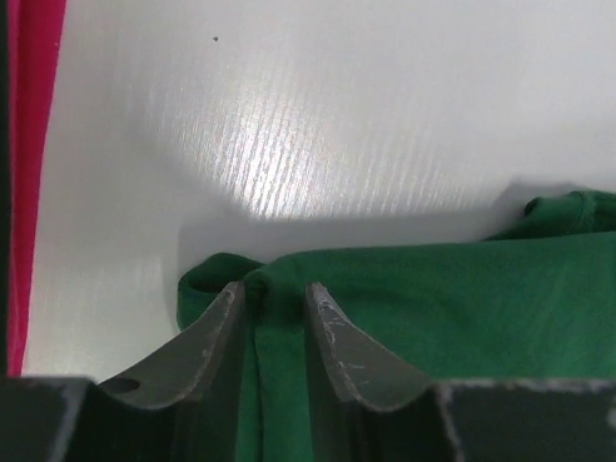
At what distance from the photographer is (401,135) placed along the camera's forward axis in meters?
0.160

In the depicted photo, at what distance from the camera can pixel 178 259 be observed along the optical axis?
0.145m

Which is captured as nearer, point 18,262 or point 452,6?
point 18,262

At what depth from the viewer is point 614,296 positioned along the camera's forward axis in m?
0.213

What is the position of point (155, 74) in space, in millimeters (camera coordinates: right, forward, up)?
(-40, 125, 41)

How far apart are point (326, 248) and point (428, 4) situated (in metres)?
0.081

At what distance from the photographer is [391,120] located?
15.7 centimetres

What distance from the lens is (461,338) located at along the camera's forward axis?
18.4 cm

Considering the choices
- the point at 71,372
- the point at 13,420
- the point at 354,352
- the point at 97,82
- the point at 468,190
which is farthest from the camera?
the point at 468,190

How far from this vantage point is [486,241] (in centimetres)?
19.0

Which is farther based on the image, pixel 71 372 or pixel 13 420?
pixel 71 372

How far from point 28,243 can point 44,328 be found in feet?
0.089

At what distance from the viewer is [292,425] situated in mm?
161

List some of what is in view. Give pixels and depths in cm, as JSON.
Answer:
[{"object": "green t-shirt", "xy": [476, 319], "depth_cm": 18.5}]

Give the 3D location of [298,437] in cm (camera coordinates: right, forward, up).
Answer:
(-0.3, 16.3, -6.9)

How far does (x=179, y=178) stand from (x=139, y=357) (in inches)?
2.32

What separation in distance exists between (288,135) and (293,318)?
57 mm

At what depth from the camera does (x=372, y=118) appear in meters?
0.154
